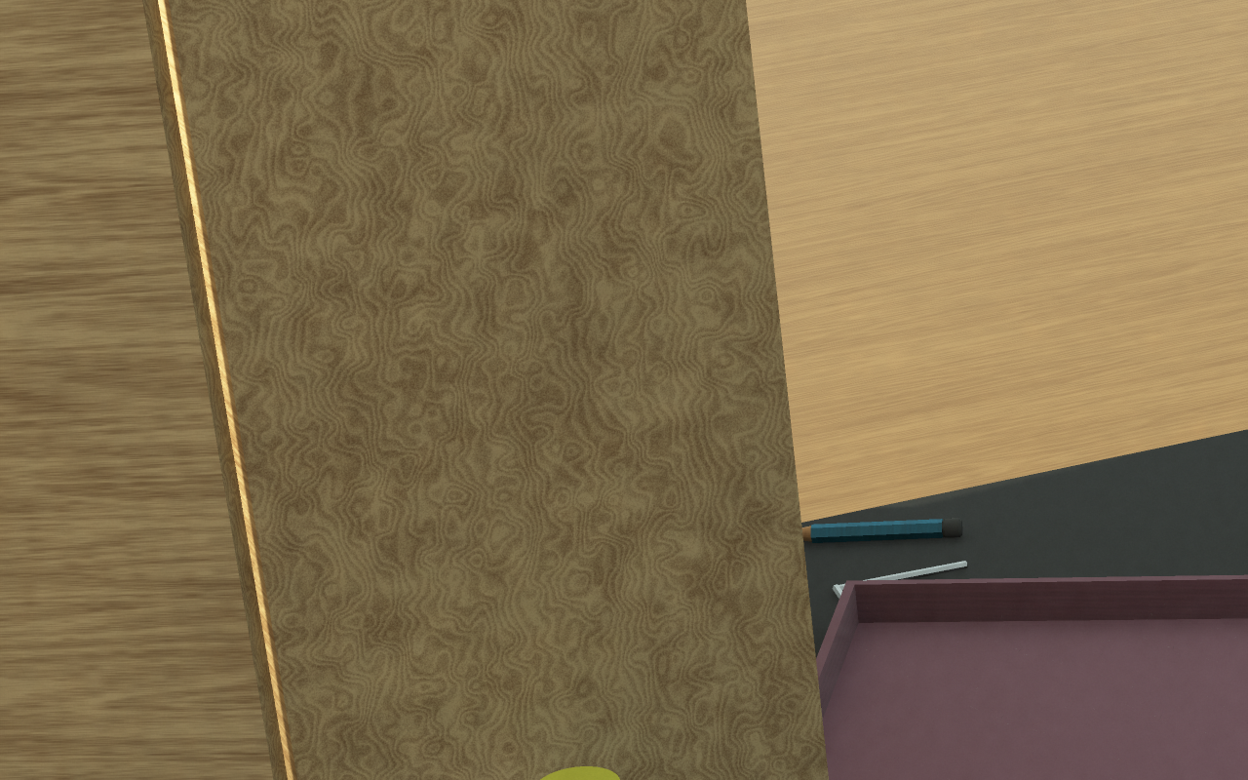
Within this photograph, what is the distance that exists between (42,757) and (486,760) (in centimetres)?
15.2

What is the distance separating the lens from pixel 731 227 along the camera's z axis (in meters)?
1.210

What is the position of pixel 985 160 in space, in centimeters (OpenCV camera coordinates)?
(47.2, -30.0, 466.5)

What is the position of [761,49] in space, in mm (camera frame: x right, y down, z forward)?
(205, -505, 5296)

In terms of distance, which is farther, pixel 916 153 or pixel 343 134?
pixel 916 153

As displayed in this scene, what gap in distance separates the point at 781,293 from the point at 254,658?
3.099 metres

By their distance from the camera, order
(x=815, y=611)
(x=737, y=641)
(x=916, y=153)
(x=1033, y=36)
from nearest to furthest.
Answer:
(x=737, y=641) < (x=815, y=611) < (x=916, y=153) < (x=1033, y=36)

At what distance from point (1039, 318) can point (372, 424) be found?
9.709ft

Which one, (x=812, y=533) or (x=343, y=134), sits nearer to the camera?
(x=343, y=134)

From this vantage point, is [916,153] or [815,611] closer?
[815,611]

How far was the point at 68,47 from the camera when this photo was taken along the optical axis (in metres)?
1.121

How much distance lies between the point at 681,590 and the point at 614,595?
0.025m

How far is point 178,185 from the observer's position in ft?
3.731

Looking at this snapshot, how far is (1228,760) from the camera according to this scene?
4.738 feet

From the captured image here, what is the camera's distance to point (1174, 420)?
12.312ft

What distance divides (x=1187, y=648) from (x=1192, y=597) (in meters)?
0.032

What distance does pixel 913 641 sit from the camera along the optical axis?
5.195 feet

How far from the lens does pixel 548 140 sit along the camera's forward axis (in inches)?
46.33

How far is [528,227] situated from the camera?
3.882 ft

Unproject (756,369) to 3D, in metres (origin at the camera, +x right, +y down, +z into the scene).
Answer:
(0.046, -0.007, 1.230)

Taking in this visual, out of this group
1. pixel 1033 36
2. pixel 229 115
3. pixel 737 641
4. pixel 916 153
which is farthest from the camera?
pixel 1033 36

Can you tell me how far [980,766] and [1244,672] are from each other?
0.438ft

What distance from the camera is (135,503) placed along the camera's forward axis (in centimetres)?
117.7
